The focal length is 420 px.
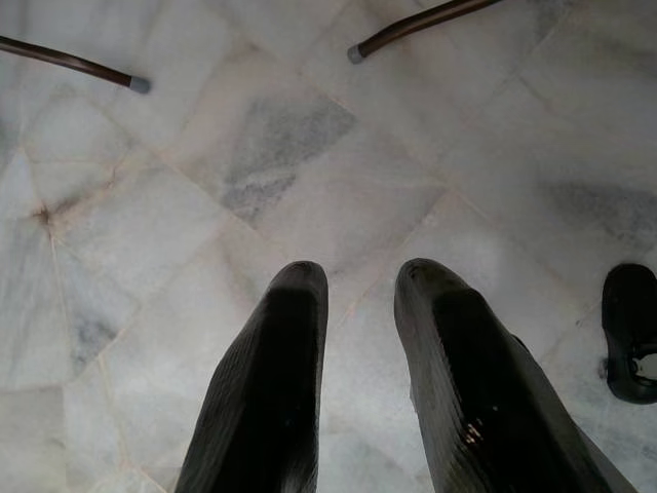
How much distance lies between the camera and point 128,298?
758 millimetres

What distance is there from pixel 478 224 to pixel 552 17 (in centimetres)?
33.8

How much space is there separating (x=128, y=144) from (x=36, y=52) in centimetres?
19.8

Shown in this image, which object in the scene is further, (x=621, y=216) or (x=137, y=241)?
(x=137, y=241)

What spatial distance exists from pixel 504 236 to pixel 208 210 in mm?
492

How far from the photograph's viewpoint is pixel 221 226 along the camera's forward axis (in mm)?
724

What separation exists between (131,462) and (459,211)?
0.728 meters

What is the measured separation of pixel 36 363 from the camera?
31.23 inches

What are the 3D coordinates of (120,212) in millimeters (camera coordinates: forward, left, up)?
(767, 390, 60)

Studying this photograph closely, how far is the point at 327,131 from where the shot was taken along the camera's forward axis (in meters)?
0.694

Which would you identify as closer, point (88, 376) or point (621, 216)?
point (621, 216)

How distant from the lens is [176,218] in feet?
2.433

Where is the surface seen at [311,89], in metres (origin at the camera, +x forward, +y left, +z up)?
(0.701, 0.034, 0.261)

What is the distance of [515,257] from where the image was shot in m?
0.638

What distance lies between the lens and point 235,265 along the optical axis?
71.8 cm

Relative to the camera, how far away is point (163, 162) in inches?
29.57

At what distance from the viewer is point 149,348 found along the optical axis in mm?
748

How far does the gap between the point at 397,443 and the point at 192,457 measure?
2.229 feet

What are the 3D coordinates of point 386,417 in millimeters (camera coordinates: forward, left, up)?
(665, -88, -277)

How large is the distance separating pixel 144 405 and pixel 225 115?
53.9 cm

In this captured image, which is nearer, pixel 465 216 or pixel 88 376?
pixel 465 216
